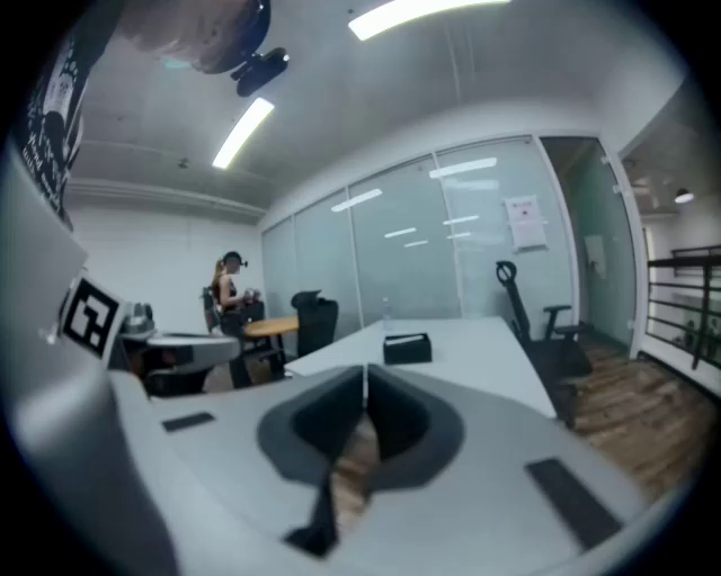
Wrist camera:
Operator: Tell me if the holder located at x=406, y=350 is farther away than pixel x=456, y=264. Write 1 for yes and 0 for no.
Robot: 0
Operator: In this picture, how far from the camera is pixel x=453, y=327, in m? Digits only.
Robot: 1.016
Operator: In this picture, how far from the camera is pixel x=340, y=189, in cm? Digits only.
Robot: 205.1
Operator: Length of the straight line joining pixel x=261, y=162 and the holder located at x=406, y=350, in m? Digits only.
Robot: 3.710
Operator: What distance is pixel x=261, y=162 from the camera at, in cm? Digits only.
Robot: 241.5
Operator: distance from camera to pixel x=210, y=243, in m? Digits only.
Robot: 2.547
